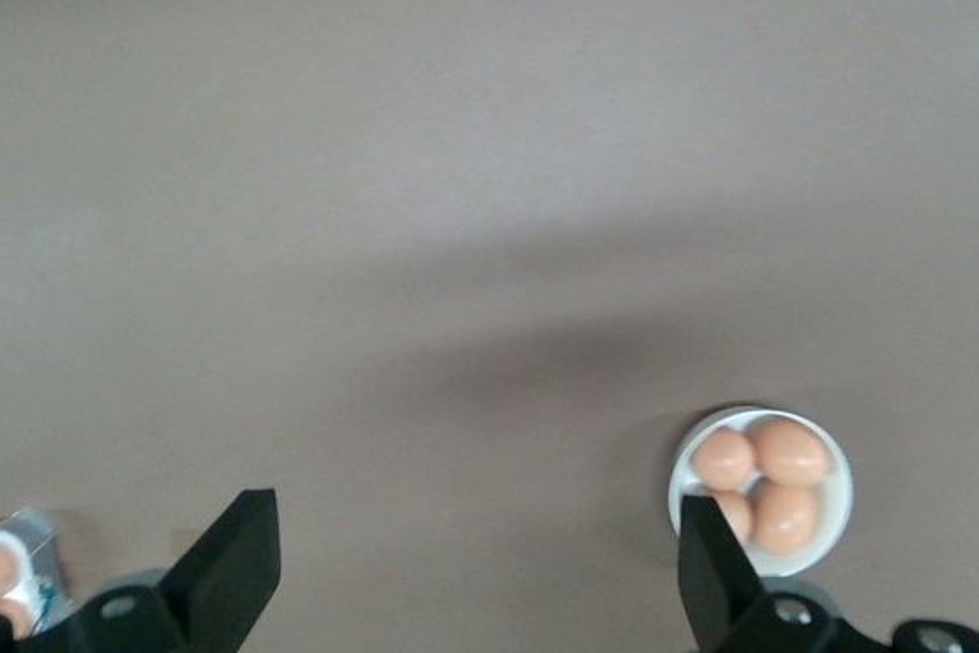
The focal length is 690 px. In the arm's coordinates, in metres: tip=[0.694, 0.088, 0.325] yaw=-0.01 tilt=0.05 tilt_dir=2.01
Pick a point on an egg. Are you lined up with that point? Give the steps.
Egg: pixel (724, 465)
Going straight down, the gripper lands at: (521, 312)
Gap right in the picture: about 0.134 m
Gap up in the picture: about -0.095 m
Picture right, in the arm's axes = (cos(yaw), sin(yaw)) = (cos(-0.01), sin(-0.01)) = (1.000, -0.010)
Picture up, in the arm's axes = (-sin(yaw), cos(yaw)) = (0.010, 1.000)
Move = gap right * picture right + gap up * picture up = 0.134 * (1.000, -0.010) + (-0.095) * (0.010, 1.000) = (0.133, -0.096) m
Target = tip + move = (0.694, 0.088) + (0.133, -0.096) = (0.827, -0.008) m
Length of the move = sqrt(0.133^2 + (-0.096)^2) = 0.164 m
Lined up (within 0.02 m)? 0.164 >= 0.02, so no
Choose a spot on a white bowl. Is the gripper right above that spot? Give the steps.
White bowl: pixel (837, 491)
Going straight down, the gripper lands at: (521, 312)
Gap right in the picture: about 0.216 m
Gap up in the picture: about -0.121 m
Picture right, in the arm's axes = (cos(yaw), sin(yaw)) = (cos(-0.01), sin(-0.01)) = (1.000, -0.010)
Picture up, in the arm's axes = (-sin(yaw), cos(yaw)) = (0.010, 1.000)
Move = gap right * picture right + gap up * picture up = 0.216 * (1.000, -0.010) + (-0.121) * (0.010, 1.000) = (0.215, -0.123) m
Target = tip + move = (0.694, 0.088) + (0.215, -0.123) = (0.909, -0.035) m
Length of the move = sqrt(0.215^2 + (-0.123)^2) = 0.248 m
Lined up (within 0.02 m)? 0.248 >= 0.02, so no
